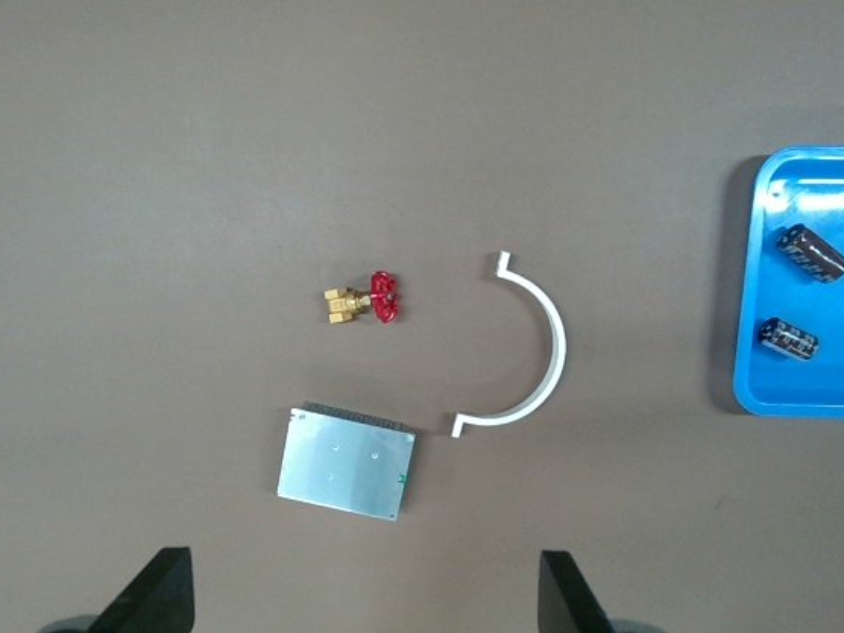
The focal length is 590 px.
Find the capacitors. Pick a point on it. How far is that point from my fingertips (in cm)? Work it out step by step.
Where the fingertips would meet: at (365, 582), depth ≈ 16.4 cm
Capacitors: at (814, 251), depth ≈ 56.6 cm
Ahead = object depth − fingertip depth = 56.6 − 16.4 = 40.2 cm
Right of the fingertips ≈ 41.0 cm
Down from the fingertips ≈ -16.8 cm
Straight-line distance = √(ahead² + right² + down²) = √(40.2² + 41.0² + (-16.8)²) = 59.8 cm
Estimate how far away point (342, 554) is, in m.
0.671
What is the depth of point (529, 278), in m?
0.612
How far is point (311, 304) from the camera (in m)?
0.626
